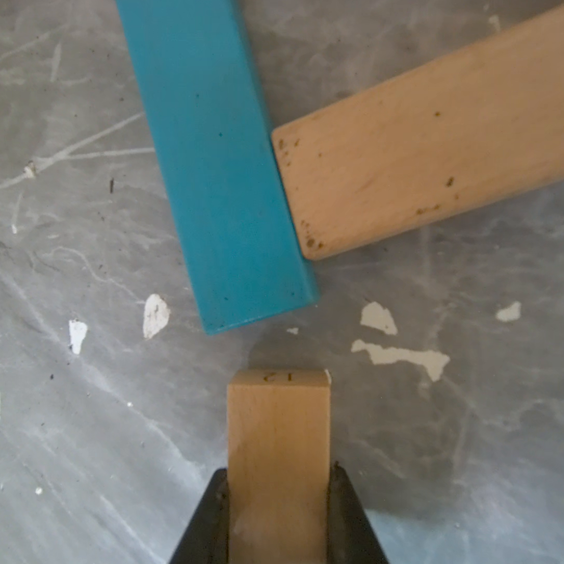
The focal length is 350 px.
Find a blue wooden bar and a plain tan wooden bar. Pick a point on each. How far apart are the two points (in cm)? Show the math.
Blue wooden bar: at (217, 153), depth ≈ 8.4 cm
Plain tan wooden bar: at (278, 411), depth ≈ 8.2 cm
Gap across the image ≈ 5.9 cm
Depth gap = 8.4 − 8.2 = 0.2 cm
Straight-line distance = √(gap across the image² + depth gap²) = √(5.9² + 0.2²) = 5.9 cm
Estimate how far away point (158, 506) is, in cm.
11.0
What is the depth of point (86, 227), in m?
0.112
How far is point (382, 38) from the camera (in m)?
0.089
